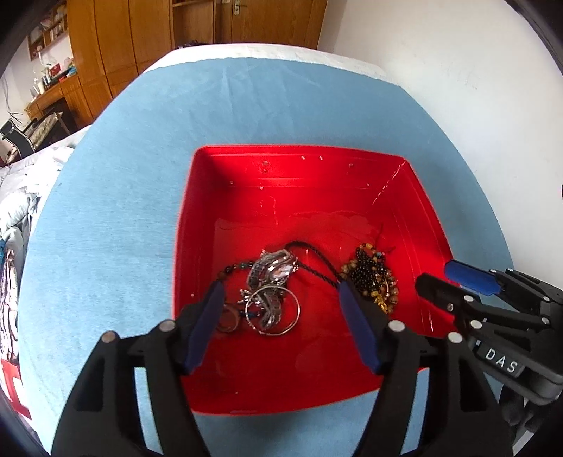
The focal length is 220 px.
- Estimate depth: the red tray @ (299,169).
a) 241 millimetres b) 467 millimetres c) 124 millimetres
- a) 241 millimetres
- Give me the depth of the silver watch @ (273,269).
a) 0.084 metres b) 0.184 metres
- b) 0.184 metres
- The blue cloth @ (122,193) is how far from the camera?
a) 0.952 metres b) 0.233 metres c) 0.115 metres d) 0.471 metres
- b) 0.233 metres
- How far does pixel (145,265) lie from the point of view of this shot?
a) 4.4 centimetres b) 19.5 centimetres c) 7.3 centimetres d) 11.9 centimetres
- b) 19.5 centimetres
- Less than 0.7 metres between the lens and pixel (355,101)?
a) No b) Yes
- b) Yes
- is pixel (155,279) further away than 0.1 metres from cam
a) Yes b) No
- a) Yes
